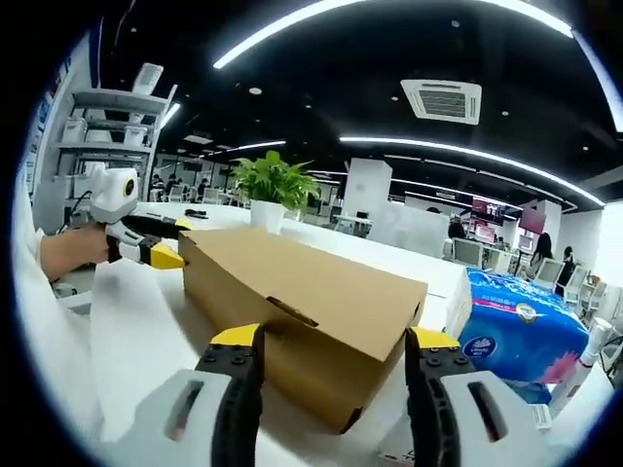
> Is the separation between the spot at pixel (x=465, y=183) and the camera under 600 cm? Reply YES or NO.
YES
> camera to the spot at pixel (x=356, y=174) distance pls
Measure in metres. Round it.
Depth: 5.49 m.
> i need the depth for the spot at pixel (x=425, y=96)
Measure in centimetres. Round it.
I'd say 185 cm.
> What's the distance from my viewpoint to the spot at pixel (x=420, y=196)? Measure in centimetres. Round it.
503 cm from the camera.
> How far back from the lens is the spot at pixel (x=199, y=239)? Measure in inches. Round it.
Approximately 8 in.
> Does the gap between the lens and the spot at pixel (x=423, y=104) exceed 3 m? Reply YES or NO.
NO
